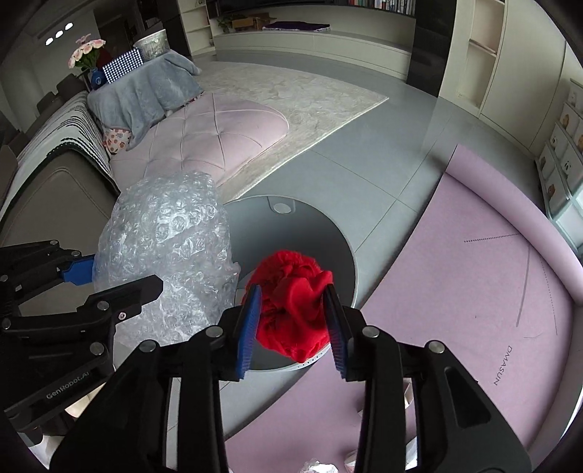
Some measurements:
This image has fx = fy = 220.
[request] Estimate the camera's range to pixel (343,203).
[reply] 63.5 cm
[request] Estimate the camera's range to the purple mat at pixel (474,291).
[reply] 44.7 cm
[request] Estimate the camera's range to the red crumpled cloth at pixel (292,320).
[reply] 10.5 cm
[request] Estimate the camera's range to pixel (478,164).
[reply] 53.4 cm
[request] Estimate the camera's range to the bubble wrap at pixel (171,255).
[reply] 12.3 cm
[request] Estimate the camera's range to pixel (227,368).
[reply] 6.4 cm
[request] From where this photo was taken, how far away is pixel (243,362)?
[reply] 6.8 cm
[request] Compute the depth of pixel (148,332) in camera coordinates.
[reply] 12.7 cm
